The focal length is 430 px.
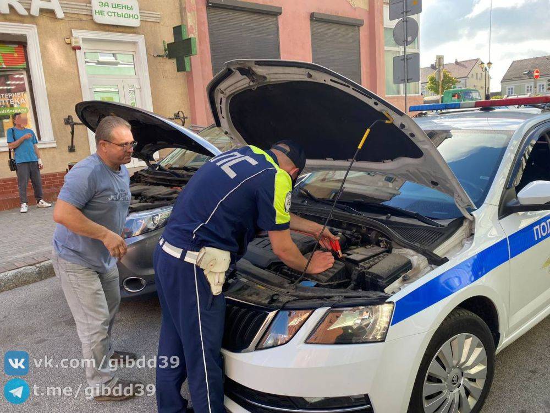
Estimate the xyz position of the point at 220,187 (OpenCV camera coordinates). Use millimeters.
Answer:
(-259, -90, 2059)

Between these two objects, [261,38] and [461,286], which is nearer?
[461,286]

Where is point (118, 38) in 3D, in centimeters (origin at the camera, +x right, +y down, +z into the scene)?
(-345, -370, 959)

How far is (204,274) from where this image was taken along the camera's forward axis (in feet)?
6.70

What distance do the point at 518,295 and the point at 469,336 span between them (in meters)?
0.58

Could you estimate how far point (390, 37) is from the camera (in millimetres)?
16359

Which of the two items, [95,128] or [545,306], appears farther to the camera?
[95,128]

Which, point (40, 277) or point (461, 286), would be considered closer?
point (461, 286)

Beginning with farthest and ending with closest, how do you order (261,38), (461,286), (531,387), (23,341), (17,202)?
(261,38), (17,202), (23,341), (531,387), (461,286)

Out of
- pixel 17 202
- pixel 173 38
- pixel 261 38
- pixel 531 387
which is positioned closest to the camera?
pixel 531 387

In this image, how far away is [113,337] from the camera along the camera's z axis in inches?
138

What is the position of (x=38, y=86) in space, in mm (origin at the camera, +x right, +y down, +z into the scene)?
(-4682, -2376, 8586)

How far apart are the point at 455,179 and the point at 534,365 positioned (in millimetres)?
1475

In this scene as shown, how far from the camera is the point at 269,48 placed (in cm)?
1255

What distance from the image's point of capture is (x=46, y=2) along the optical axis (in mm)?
8406

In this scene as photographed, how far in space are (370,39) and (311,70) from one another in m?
14.5

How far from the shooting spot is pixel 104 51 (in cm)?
958

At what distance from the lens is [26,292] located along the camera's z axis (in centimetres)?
465

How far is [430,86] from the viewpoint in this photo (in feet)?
166

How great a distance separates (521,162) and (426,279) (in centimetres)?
124

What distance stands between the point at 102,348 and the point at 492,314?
7.61 ft

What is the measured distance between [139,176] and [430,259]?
11.9 feet

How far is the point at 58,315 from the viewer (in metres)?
3.97
